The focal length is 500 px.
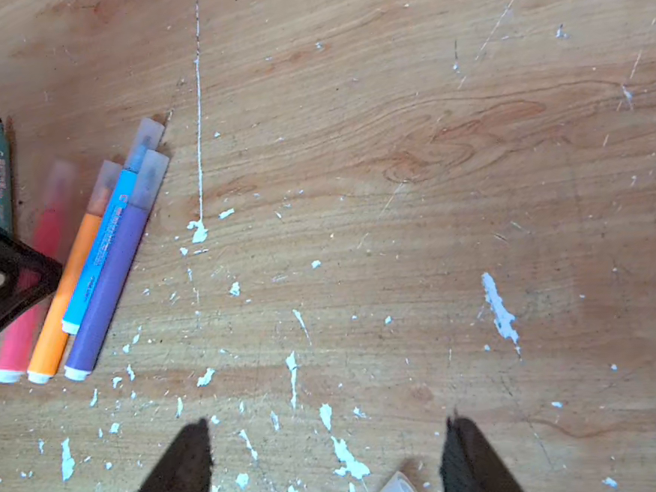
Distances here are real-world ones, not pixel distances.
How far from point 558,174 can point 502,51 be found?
6.7cm

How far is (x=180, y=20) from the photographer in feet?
1.179

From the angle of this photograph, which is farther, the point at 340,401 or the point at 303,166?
the point at 303,166

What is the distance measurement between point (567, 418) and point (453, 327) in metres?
0.052

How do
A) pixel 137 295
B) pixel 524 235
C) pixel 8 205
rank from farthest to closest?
pixel 8 205
pixel 137 295
pixel 524 235

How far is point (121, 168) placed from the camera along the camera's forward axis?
340mm

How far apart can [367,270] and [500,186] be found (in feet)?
0.241

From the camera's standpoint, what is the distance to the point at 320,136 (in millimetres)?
282

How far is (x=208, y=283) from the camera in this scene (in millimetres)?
294

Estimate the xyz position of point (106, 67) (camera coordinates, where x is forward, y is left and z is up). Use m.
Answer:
(0.385, 0.177, 0.134)

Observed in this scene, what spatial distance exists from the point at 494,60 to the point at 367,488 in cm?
19.5

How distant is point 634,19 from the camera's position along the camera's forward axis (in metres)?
0.219

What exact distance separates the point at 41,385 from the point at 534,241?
0.996 feet

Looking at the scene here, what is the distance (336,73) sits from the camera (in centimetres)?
28.6

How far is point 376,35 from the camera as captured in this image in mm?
280

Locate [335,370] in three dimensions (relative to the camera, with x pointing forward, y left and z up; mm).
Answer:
(249, -3, -52)

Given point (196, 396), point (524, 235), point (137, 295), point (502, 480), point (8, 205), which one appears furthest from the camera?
point (8, 205)

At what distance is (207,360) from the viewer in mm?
283

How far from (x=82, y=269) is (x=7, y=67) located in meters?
0.262

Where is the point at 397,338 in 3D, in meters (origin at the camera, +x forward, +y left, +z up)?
(0.240, -0.032, -0.037)

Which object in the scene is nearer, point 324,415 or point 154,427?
point 324,415

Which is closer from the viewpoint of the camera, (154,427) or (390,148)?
(390,148)

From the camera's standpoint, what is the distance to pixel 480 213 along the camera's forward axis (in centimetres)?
23.3
